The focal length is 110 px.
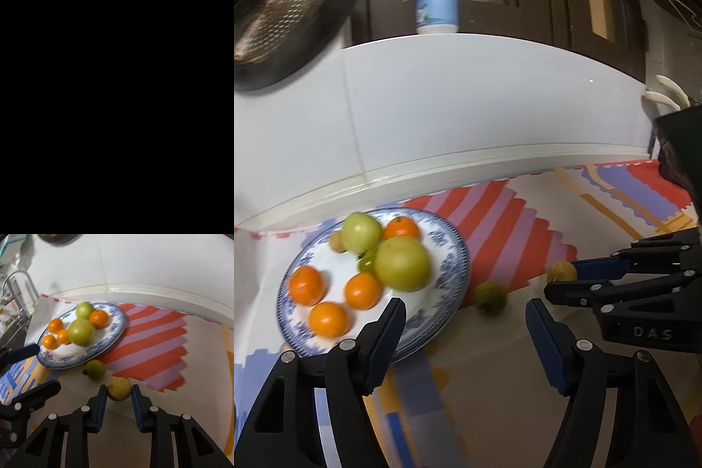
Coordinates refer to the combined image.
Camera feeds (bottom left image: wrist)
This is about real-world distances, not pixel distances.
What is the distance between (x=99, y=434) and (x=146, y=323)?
0.209 meters

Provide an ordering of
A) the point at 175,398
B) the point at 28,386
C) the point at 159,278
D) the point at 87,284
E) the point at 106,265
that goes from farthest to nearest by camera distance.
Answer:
the point at 87,284
the point at 106,265
the point at 159,278
the point at 28,386
the point at 175,398

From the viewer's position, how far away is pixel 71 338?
178 mm

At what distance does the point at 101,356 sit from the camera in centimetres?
18.0

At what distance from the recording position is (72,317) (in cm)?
28.3

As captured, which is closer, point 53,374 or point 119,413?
point 119,413

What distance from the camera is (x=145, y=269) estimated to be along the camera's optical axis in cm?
19.6

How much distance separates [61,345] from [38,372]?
0.076 m

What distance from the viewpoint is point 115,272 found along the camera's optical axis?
229 mm

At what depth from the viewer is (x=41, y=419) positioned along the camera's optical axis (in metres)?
0.117

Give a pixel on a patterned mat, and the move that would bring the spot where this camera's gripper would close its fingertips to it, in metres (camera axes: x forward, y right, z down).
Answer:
(153, 342), offset (0.056, 0.059, -0.060)

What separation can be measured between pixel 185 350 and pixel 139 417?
14.3 centimetres

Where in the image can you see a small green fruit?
[95, 369]

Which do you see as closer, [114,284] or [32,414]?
[32,414]

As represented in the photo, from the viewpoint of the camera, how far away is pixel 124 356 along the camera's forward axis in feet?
0.568

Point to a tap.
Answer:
[15,294]

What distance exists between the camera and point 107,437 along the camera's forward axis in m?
0.099

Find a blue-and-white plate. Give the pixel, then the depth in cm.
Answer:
(115, 319), 22.9 cm

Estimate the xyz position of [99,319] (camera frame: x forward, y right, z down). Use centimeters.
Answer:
(20.9, -3.5, -6.3)

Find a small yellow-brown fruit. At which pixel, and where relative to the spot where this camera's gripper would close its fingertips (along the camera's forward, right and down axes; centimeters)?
(120, 388), offset (-2.2, -0.1, -0.7)

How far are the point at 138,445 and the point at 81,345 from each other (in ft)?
0.559

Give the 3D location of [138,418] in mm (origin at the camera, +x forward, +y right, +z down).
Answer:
(70, 16, 50)
